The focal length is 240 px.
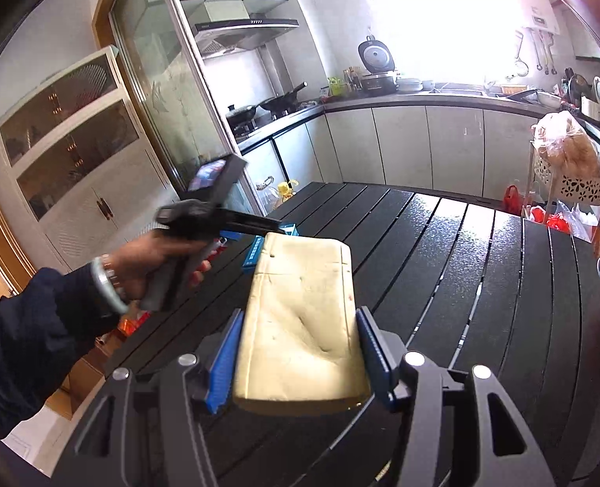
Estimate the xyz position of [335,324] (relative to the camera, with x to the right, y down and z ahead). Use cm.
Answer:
(1.6, 3.6, 10.2)

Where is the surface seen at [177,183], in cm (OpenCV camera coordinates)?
(-77.0, -38.1, 135.2)

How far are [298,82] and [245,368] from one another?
2435 millimetres

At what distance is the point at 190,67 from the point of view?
67.0 centimetres

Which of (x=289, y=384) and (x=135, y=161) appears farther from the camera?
(x=135, y=161)

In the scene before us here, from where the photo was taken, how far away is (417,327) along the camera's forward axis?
0.848 ft

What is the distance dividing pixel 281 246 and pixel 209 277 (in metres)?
0.386

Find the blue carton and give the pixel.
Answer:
(254, 255)

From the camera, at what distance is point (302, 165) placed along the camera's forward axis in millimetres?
1644

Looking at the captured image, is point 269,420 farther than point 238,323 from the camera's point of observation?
Yes

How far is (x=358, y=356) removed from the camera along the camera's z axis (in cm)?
9.2

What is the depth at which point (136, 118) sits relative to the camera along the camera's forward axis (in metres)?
0.933

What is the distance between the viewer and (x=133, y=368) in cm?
32.2

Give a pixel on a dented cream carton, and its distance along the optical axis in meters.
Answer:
(301,304), 0.109 meters

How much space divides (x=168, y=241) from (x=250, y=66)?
7.257 ft

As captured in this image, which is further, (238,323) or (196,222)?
(196,222)

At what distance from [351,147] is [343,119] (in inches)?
9.39

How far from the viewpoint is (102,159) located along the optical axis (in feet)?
2.799

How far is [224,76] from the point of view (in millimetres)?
1569
